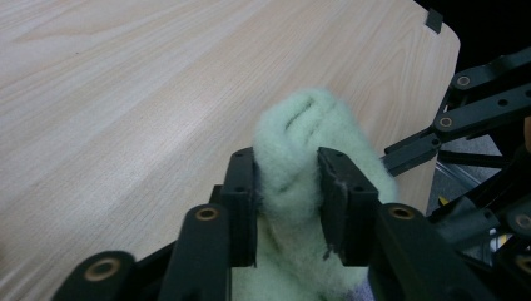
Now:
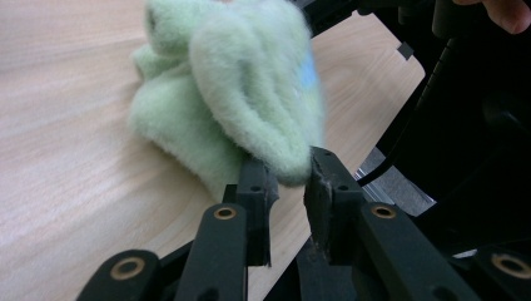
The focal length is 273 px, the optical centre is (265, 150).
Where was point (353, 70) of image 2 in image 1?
[390, 86]
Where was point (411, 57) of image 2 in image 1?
[442, 25]
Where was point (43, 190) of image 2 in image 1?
out of view
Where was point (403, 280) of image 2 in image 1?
on the gripper
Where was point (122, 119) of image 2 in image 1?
hidden
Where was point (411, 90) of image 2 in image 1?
[451, 77]
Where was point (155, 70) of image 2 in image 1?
hidden
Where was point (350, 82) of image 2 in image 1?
[390, 105]
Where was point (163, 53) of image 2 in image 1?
hidden
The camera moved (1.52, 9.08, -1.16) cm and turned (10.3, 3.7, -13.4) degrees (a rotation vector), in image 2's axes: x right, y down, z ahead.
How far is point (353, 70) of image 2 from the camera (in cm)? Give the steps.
Match in image 1: (390, 86)
Lens distortion: small
With the camera's turn undone = (390, 86) rotated by (-10.3, -3.7, 13.4) degrees = (373, 164)
Disparity in y = 164 - 70 = 94 px
Pixels from centre = 164 - 150 = 14 px
Depth = (focal length * move down - pixels from centre * move ahead) / disparity = (273 * 9.08 - 14 * (-1.16)) / 94 = (2478.84 - (-16.24)) / 94 = 2495.08 / 94 = 26.5 cm
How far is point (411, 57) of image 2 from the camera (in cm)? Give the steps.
Match in image 1: (442, 25)
Lens distortion: small
With the camera's turn undone = (442, 25) rotated by (-10.3, -3.7, 13.4) degrees = (427, 121)
Disparity in y = 121 - 57 = 64 px
Pixels from centre = 121 - 150 = -29 px
Depth = (focal length * move down - pixels from centre * move ahead) / disparity = (273 * 9.08 - (-29) * (-1.16)) / 64 = (2478.84 - 33.64) / 64 = 2445.2 / 64 = 38.2 cm
